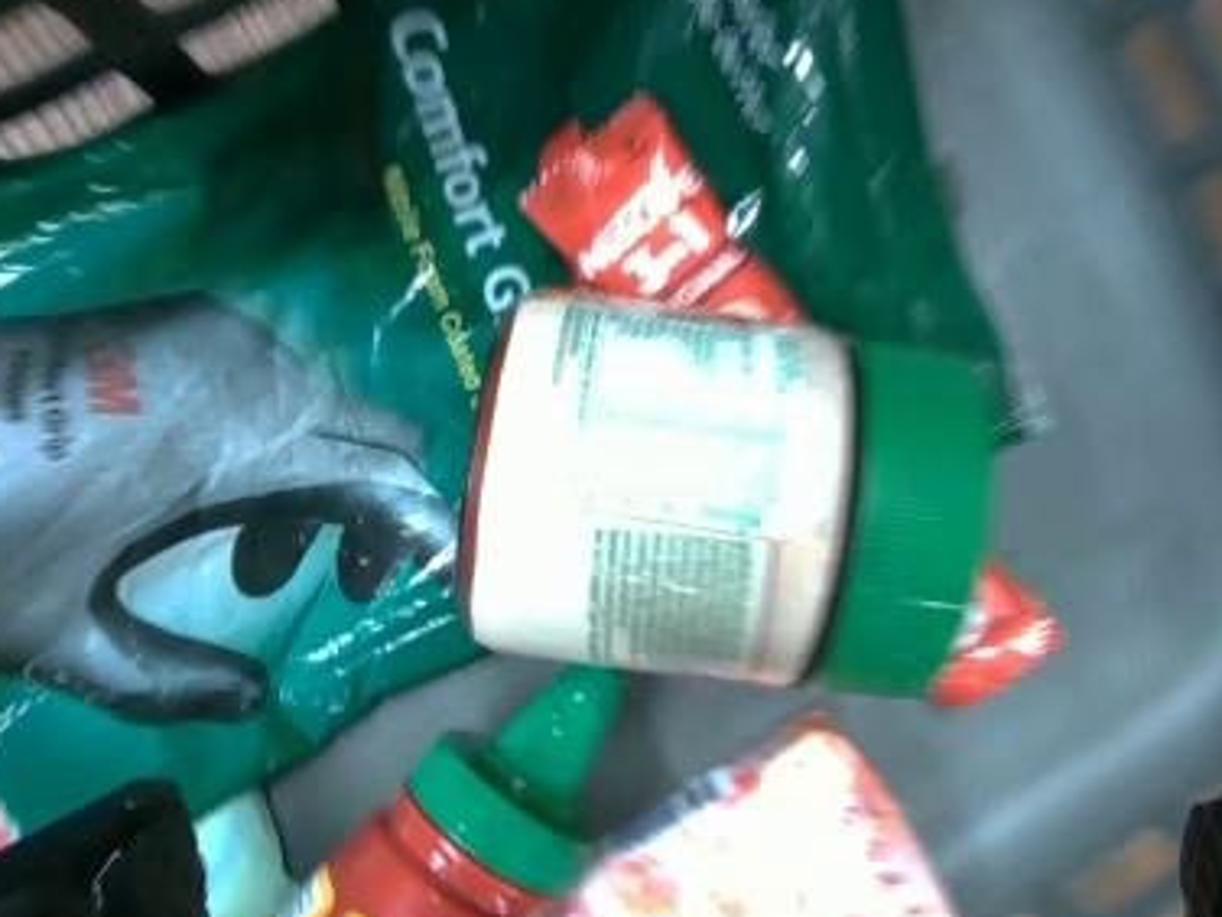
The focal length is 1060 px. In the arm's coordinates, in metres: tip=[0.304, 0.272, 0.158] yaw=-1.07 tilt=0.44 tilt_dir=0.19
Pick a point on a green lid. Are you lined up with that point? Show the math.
Green lid: pixel (495, 795)
Going straight down, the gripper lands at: (636, 644)
Gap right in the image ≈ -0.025 m
Gap up in the image ≈ -0.035 m
Image right, in the arm's axes = (cos(yaw), sin(yaw)) = (cos(-1.07), sin(-1.07)) = (0.480, -0.877)
Image up, in the arm's axes = (-sin(yaw), cos(yaw)) = (0.877, 0.480)
Move = gap right × image right + gap up × image up = -0.025 × (0.480, -0.877) + (-0.035) × (0.877, 0.480) = (-0.043, 0.005) m
Goal = tip + move = (0.304, 0.272) + (-0.043, 0.005) = (0.261, 0.277) m
Length of the move = √((-0.043)² + 0.005²) = 0.043 m
Lined up (within 0.02 m)? 0.043 ≥ 0.02, so no
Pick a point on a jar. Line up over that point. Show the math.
Jar: pixel (726, 505)
Going straight down, the gripper lands at: (636, 644)
Gap right in the image ≈ 0.014 m
Gap up in the image ≈ 0.023 m
Image right, in the arm's axes = (cos(yaw), sin(yaw)) = (cos(-1.07), sin(-1.07)) = (0.480, -0.877)
Image up, in the arm's axes = (-sin(yaw), cos(yaw)) = (0.877, 0.480)
Move = gap right × image right + gap up × image up = 0.014 × (0.480, -0.877) + 0.023 × (0.877, 0.480) = (0.027, -0.001) m
Goal = tip + move = (0.304, 0.272) + (0.027, -0.001) = (0.331, 0.271) m
Length of the move = √(0.027² + (-0.001)²) = 0.027 m
Lined up before the move (within 0.02 m)? 0.027 ≥ 0.02, so no
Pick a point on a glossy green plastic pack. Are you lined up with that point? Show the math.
Glossy green plastic pack: pixel (76, 382)
Going straight down, the gripper lands at: (636, 644)
Gap right in the image ≈ -0.091 m
Gap up in the image ≈ 0.042 m
Image right, in the arm's axes = (cos(yaw), sin(yaw)) = (cos(-1.07), sin(-1.07)) = (0.480, -0.877)
Image up, in the arm's axes = (-sin(yaw), cos(yaw)) = (0.877, 0.480)
Move = gap right × image right + gap up × image up = -0.091 × (0.480, -0.877) + 0.042 × (0.877, 0.480) = (-0.007, 0.100) m
Goal = tip + move = (0.304, 0.272) + (-0.007, 0.100) = (0.297, 0.372) m
Length of the move = √((-0.007)² + 0.100²) = 0.100 m
Lined up (within 0.02 m)? 0.100 ≥ 0.02, so no
